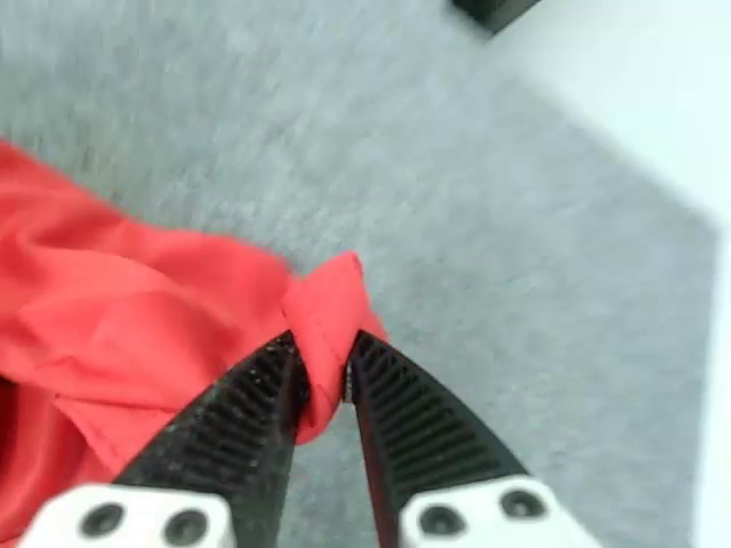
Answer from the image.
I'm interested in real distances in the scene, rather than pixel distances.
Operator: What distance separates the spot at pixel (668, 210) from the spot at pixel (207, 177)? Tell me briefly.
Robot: Roughly 38.4 cm in a straight line.
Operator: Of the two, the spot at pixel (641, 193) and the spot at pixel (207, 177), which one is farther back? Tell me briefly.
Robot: The spot at pixel (641, 193), by depth.
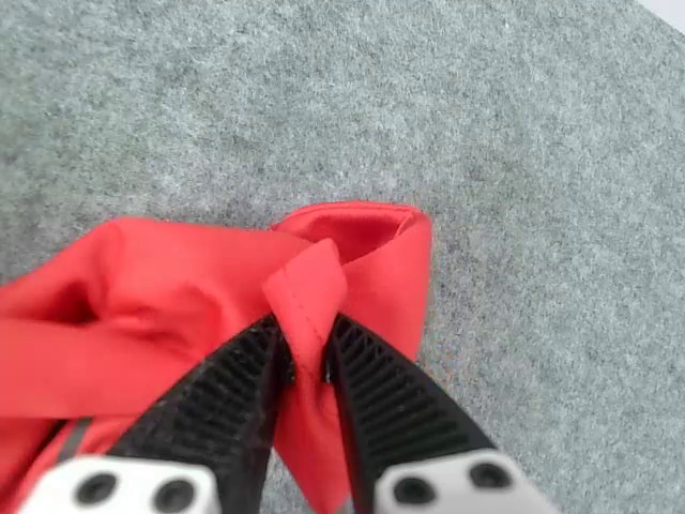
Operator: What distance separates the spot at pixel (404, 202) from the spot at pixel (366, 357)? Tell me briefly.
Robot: Roughly 10.4 cm in a straight line.
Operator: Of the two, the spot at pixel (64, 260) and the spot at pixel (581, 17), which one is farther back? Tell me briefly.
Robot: The spot at pixel (581, 17), by depth.
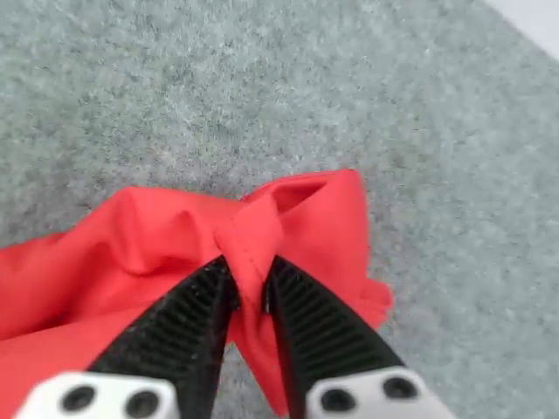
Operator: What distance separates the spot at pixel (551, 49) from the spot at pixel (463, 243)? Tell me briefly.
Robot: Roughly 17.5 cm in a straight line.
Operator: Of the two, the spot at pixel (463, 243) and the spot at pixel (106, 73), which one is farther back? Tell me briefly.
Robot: The spot at pixel (463, 243), by depth.
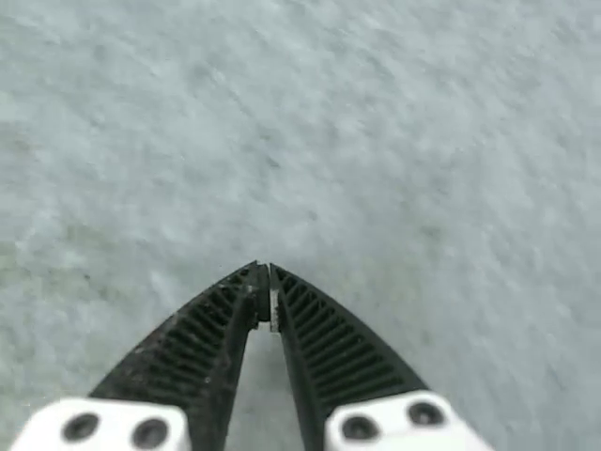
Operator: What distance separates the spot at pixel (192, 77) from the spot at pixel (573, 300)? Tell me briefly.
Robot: Roughly 20.9 cm in a straight line.
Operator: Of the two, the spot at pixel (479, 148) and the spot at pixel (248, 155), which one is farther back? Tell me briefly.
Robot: The spot at pixel (479, 148), by depth.
